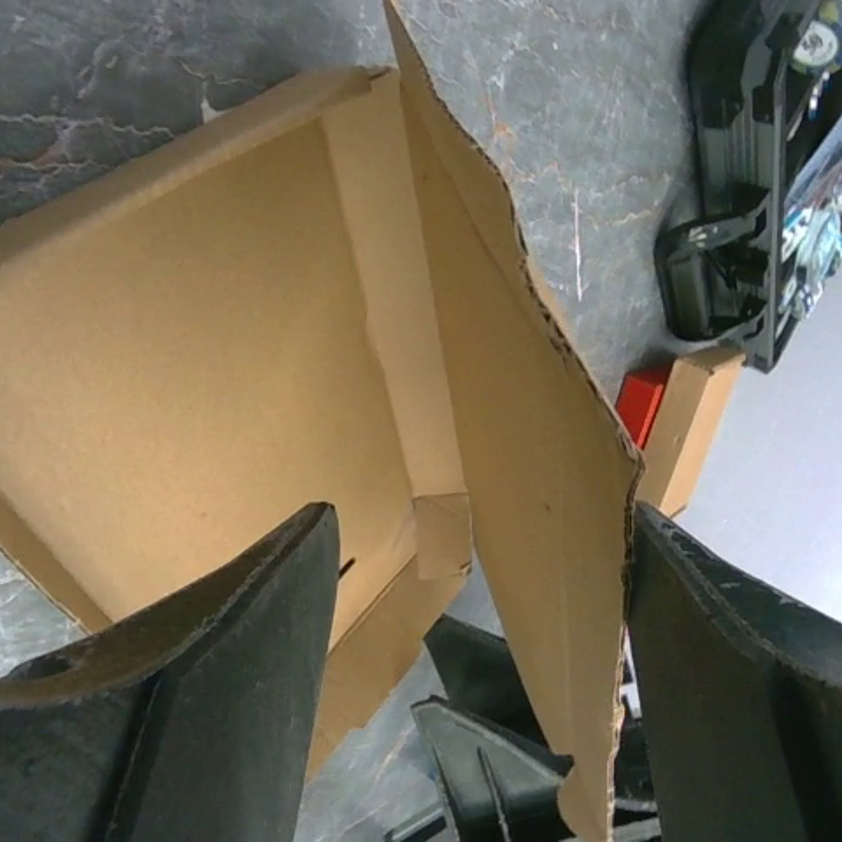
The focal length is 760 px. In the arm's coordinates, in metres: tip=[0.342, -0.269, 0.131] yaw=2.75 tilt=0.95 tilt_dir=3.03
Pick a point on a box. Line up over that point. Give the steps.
Box: at (248, 337)
Spot straight below the gripper: (122, 335)
Offset right in the picture ≈ 0.038 m
Offset up in the picture ≈ -0.019 m
Picture right, in the arm's axes = (cos(yaw), sin(yaw)) = (cos(2.75), sin(2.75)) = (-0.924, 0.382)
Picture up, in the arm's axes = (-sin(yaw), cos(yaw)) = (-0.382, -0.924)
Move = offset right × picture right + offset up × picture up = 0.038 × (-0.924, 0.382) + (-0.019) × (-0.382, -0.924) = (-0.028, 0.032) m
New position = tip + move = (0.342, -0.269) + (-0.028, 0.032) = (0.314, -0.237) m
Distance to move = √((-0.028)² + 0.032²) = 0.043 m
Lined up to begin with (within 0.02 m)? 0.043 ≥ 0.02, so no
